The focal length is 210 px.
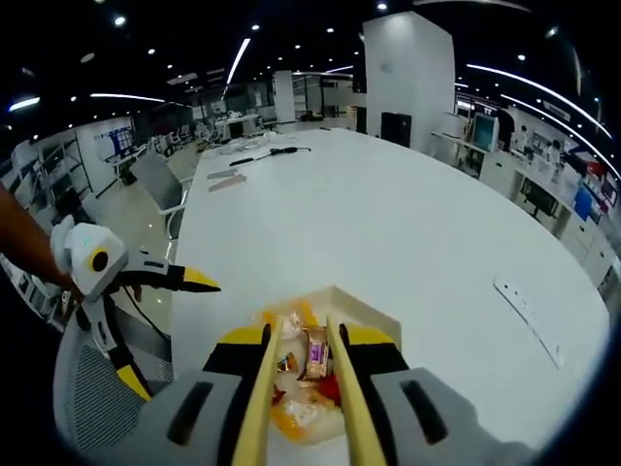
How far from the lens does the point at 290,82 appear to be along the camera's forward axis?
198.05 inches

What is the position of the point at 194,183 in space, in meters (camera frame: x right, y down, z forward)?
(-0.487, -0.222, 0.769)

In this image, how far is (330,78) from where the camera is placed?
16.558 ft

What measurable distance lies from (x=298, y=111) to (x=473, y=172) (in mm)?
5332

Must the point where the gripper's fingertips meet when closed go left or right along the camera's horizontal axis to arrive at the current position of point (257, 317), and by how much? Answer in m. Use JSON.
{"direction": "left", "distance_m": 0.080}

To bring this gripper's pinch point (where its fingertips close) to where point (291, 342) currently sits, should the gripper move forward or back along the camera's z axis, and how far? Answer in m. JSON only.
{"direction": "forward", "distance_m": 0.119}

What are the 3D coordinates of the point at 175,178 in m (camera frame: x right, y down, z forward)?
(-1.022, -0.442, 1.299)

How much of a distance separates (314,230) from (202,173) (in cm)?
74.0

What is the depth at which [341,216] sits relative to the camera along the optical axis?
1.625 ft

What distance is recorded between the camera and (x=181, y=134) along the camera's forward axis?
511.3 cm

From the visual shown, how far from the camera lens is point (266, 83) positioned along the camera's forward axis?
199.00 inches

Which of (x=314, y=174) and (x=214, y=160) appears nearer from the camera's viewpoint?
(x=314, y=174)

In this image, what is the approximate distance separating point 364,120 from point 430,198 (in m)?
3.115

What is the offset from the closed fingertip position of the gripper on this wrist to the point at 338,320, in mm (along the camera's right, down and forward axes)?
(32, 67, 144)

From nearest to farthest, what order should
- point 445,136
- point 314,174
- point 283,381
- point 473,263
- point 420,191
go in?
point 283,381, point 473,263, point 420,191, point 314,174, point 445,136

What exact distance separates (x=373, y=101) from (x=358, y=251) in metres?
3.144

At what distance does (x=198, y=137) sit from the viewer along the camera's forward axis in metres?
5.062

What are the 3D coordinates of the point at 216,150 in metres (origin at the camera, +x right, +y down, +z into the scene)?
(-0.642, -0.598, 1.263)

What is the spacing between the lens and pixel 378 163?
0.816m

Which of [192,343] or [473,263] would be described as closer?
[192,343]

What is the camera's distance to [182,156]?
4.529m

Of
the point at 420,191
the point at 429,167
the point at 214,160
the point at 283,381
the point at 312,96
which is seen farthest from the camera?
the point at 312,96

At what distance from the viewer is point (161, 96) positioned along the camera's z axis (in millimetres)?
4130

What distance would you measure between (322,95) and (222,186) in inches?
248.12

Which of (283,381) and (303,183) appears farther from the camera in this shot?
(303,183)

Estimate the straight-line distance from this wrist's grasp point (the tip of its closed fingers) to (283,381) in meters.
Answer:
0.148

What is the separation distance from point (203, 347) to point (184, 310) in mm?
85
